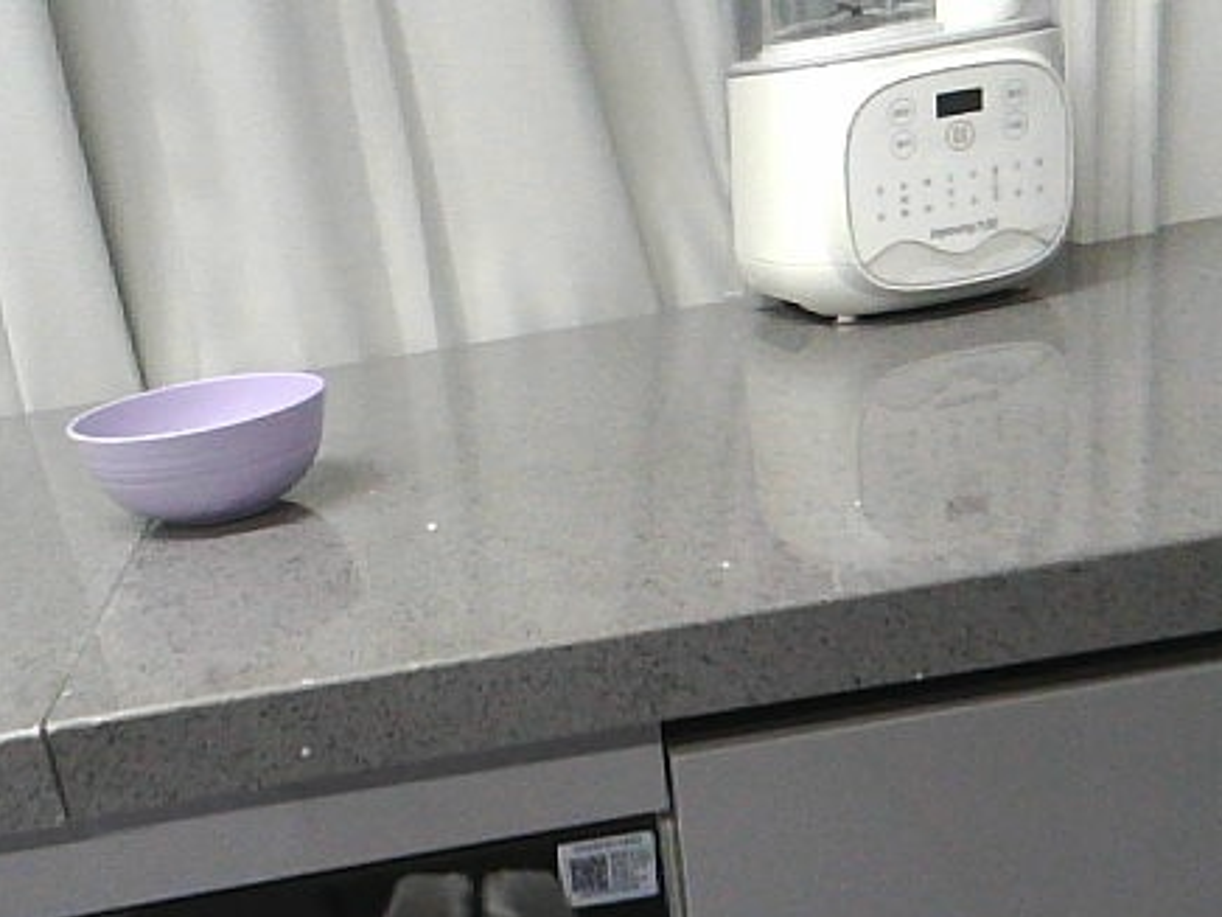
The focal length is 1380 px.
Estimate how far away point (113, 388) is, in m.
1.099
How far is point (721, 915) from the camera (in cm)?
57.3
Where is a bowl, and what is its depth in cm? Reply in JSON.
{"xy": [206, 450], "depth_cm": 66.7}
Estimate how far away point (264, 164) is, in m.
1.058
